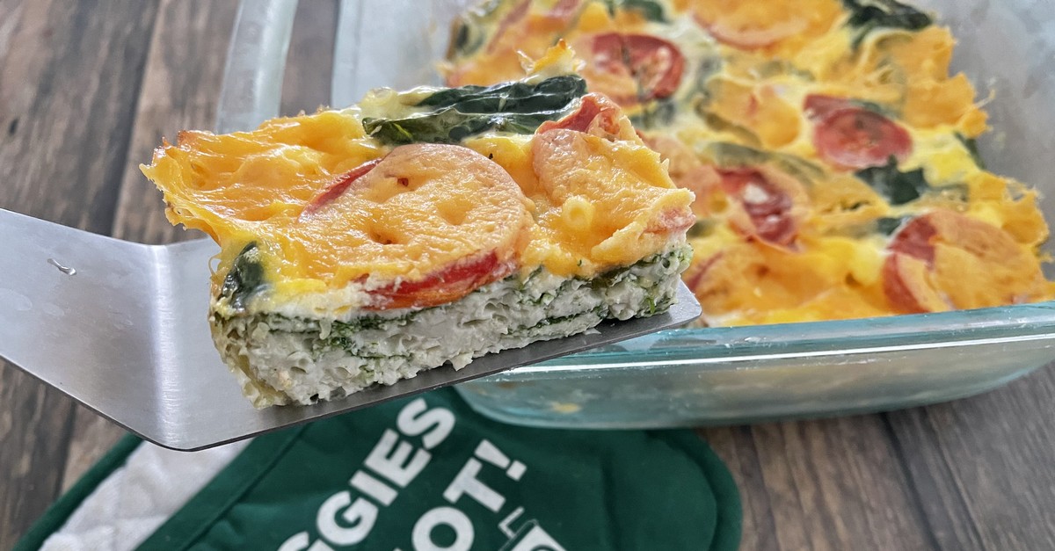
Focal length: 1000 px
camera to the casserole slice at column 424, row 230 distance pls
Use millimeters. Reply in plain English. In this image, the depth of the casserole slice at column 424, row 230 is roughly 183 mm.
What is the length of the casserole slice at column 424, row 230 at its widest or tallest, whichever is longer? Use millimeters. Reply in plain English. Judging from the image, the casserole slice at column 424, row 230 is about 92 mm long.
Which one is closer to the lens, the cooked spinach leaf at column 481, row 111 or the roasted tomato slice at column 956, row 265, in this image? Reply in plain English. In this photo, of the cooked spinach leaf at column 481, row 111 and the roasted tomato slice at column 956, row 265, the one closer to the camera is the cooked spinach leaf.
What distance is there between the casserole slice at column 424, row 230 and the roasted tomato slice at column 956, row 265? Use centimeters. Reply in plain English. A string stretched from the casserole slice at column 424, row 230 to the roasted tomato slice at column 956, row 265 would measure 17.0 cm.
